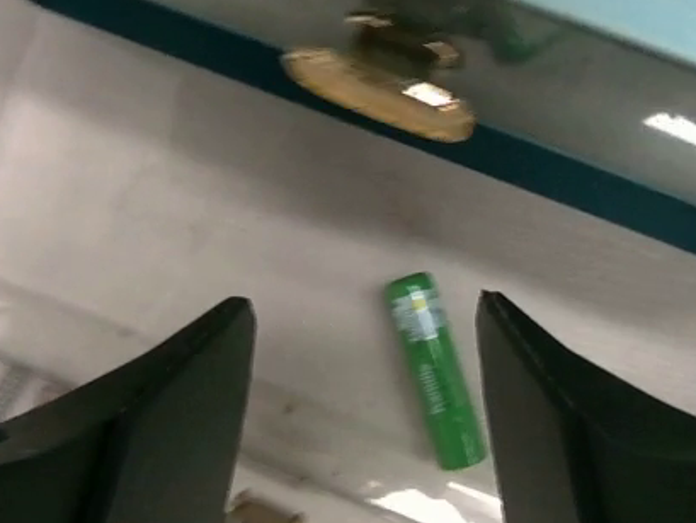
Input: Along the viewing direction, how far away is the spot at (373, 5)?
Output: 143 mm
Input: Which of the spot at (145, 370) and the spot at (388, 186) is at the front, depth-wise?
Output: The spot at (145, 370)
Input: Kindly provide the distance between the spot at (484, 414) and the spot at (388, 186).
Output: 93 mm
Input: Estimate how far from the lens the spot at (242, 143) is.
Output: 264 mm
